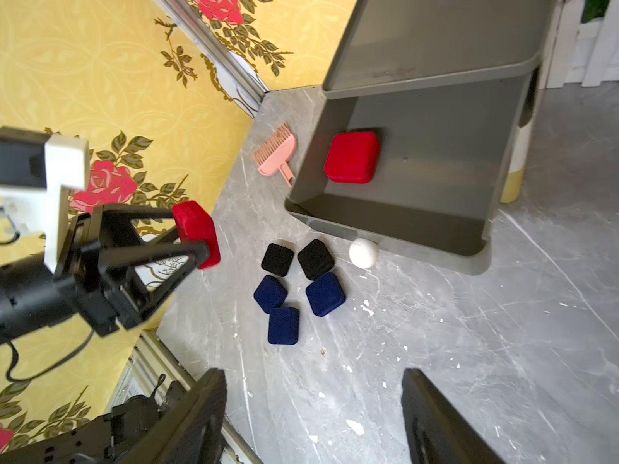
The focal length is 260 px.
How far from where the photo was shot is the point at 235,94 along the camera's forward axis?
79.8 cm

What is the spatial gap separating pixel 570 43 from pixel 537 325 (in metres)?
0.320

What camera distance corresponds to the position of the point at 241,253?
0.612 metres

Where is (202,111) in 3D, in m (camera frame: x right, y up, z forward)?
(-0.300, 0.315, 0.730)

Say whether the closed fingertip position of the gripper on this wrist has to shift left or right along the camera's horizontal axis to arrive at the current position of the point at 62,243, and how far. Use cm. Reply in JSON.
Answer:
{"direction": "left", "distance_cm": 20.2}

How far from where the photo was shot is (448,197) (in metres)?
0.256

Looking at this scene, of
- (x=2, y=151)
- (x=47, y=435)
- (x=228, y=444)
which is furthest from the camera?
(x=47, y=435)

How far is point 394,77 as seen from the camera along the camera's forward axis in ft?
0.858

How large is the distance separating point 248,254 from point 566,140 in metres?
0.565

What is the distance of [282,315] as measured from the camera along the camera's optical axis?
46.1cm

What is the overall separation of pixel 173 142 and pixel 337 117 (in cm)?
53.6

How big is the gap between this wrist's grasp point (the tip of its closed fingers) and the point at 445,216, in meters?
0.215

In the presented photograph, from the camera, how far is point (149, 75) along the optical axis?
2.028 feet

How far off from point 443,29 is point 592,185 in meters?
0.257

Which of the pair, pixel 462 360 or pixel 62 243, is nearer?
pixel 62 243

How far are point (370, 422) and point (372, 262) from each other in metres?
0.240

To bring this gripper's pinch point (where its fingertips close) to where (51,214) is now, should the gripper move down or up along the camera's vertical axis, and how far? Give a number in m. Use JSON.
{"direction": "up", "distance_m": 0.063}

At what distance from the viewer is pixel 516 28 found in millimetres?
211

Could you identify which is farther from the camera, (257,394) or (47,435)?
(47,435)

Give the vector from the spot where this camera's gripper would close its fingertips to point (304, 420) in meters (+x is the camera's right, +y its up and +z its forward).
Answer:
(-0.008, -0.222, 0.308)

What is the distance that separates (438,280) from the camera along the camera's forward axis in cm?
37.0

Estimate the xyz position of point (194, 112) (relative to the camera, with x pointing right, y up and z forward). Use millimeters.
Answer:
(-314, 305, 715)

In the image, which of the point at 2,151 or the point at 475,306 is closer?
the point at 2,151

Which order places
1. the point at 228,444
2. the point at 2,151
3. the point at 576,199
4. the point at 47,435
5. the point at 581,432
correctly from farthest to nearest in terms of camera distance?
1. the point at 47,435
2. the point at 228,444
3. the point at 576,199
4. the point at 581,432
5. the point at 2,151

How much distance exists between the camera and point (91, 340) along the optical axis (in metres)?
0.628

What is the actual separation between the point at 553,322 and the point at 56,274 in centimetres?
48.1

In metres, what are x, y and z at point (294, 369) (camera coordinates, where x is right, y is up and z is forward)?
(-0.026, -0.218, 0.441)
